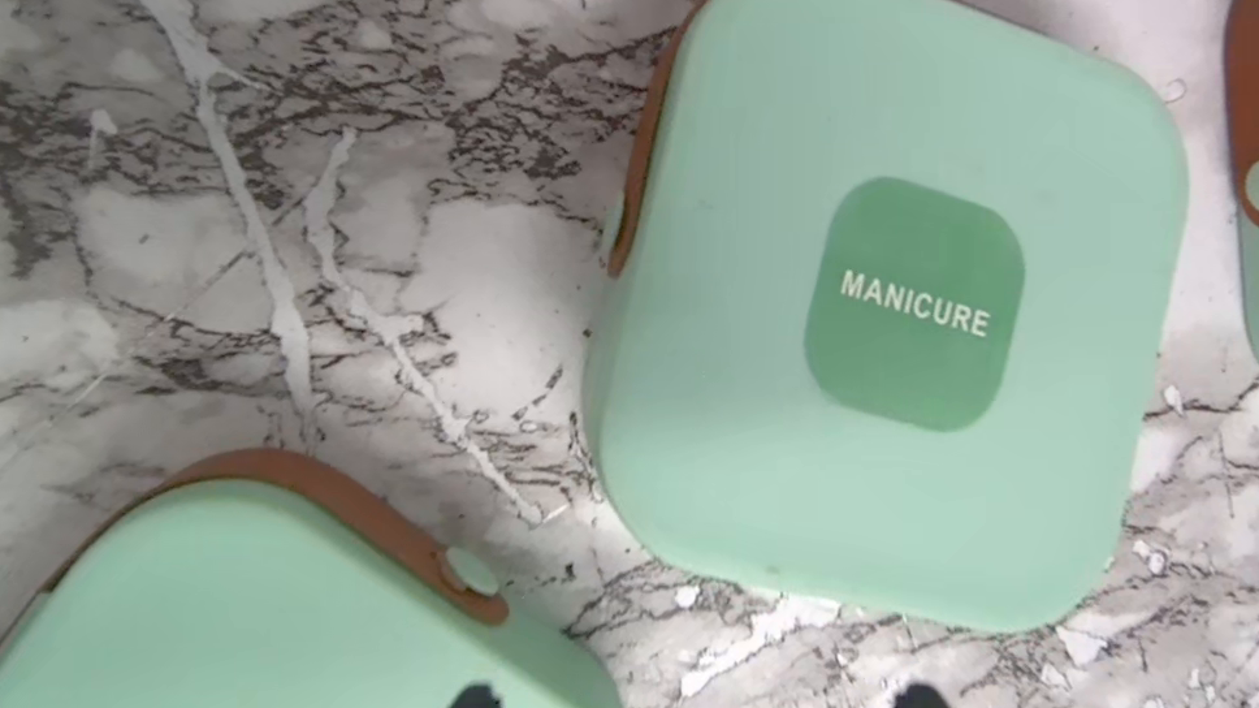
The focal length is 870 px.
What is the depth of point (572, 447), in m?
0.171
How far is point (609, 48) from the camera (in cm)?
17.1
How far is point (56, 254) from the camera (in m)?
0.151
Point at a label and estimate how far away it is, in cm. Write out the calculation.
Pixel: (926, 262)
Endpoints: (887, 416), (942, 193)
Span in pixels = sqrt((942 - 887)^2 + (416 - 193)^2) = 230 px
Physical span: about 3.9 cm
Distance from the camera = focal length * physical span / span in pixels = 870 * 3.9 / 230 = 14.8 cm
